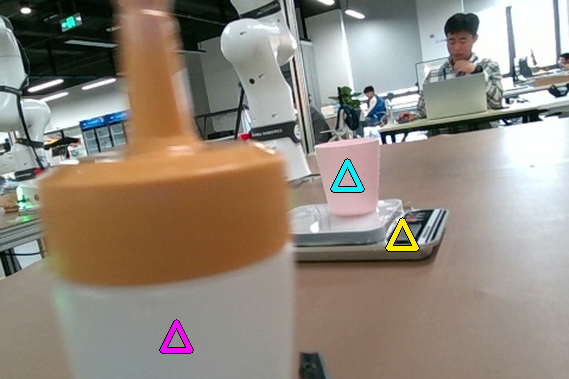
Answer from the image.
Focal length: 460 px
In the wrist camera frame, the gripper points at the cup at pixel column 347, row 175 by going up.
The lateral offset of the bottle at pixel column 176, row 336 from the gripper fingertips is 5 mm left.
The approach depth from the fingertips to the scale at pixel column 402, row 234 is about 321 mm.
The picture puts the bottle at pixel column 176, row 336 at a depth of 95 mm.
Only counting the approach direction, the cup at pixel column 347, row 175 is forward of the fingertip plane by 357 mm.
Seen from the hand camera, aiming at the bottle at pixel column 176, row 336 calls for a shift up.
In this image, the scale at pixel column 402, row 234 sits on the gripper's right.
